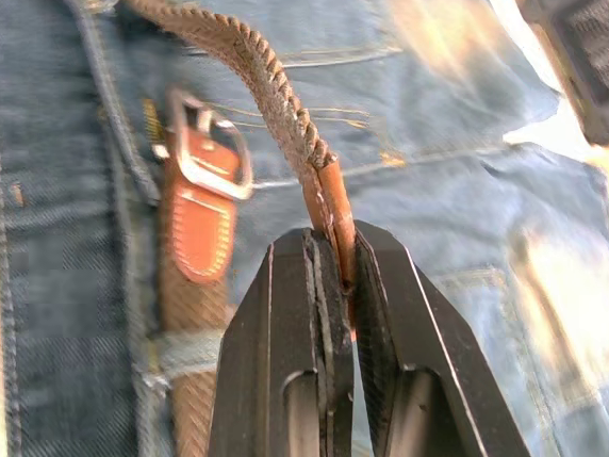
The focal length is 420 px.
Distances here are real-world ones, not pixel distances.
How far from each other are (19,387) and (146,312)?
0.041 metres

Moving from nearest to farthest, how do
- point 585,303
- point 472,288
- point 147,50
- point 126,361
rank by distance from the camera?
point 126,361
point 147,50
point 472,288
point 585,303

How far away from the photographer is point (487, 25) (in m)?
0.418

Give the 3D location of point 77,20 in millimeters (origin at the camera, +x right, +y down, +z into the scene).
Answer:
(-95, -87, 171)

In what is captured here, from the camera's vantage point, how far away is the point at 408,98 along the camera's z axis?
0.956 feet

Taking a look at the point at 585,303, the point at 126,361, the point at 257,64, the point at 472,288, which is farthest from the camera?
the point at 585,303

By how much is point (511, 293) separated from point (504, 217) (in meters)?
0.054

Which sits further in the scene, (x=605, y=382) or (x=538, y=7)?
(x=538, y=7)

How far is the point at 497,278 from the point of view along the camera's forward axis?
10.95 inches

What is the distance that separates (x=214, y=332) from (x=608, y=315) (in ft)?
1.105

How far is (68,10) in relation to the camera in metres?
0.170

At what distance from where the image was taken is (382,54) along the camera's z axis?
30.1 centimetres

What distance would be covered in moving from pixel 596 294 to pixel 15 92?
0.406 m

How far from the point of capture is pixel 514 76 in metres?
0.382

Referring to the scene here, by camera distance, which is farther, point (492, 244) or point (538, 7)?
point (538, 7)

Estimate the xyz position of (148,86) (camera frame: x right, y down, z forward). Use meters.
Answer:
(-0.066, -0.060, 0.176)

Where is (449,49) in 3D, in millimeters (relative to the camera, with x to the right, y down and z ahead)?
(124, -153, 353)

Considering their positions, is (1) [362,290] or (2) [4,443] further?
(2) [4,443]

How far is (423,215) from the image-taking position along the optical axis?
0.839 ft

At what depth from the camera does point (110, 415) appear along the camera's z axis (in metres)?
0.131

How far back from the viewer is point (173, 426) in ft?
0.446

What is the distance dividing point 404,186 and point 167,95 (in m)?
0.145

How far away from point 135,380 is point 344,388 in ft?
0.306
